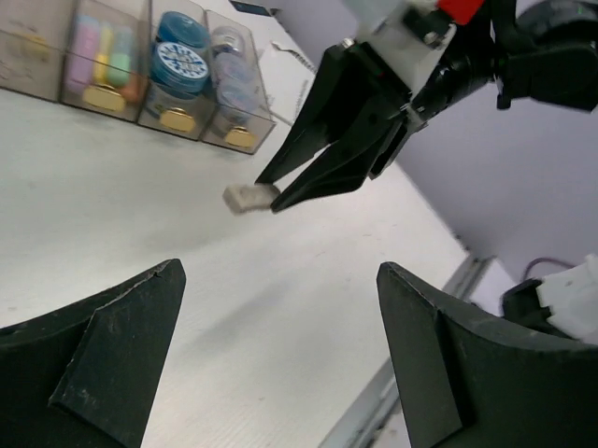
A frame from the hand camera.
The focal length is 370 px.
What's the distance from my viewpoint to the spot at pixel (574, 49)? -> 23.8 cm
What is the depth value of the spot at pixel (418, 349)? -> 10.2 cm
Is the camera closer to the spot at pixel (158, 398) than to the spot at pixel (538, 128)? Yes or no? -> Yes
